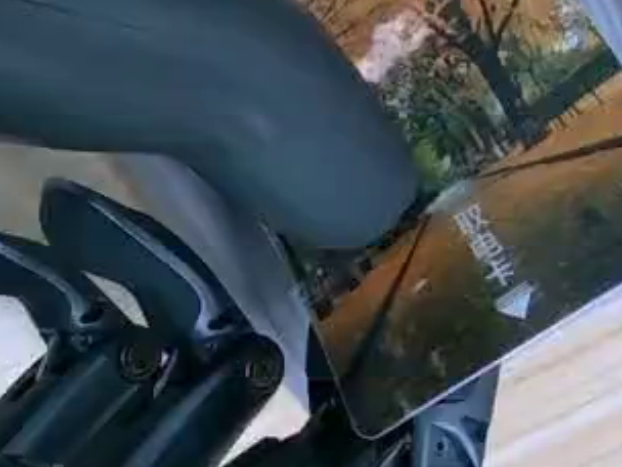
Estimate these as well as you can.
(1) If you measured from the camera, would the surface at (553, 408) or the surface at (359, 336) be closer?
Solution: The surface at (359, 336)
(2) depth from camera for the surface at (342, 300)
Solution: 12.8 cm
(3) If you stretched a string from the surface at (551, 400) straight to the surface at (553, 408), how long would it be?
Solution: 0.2 cm
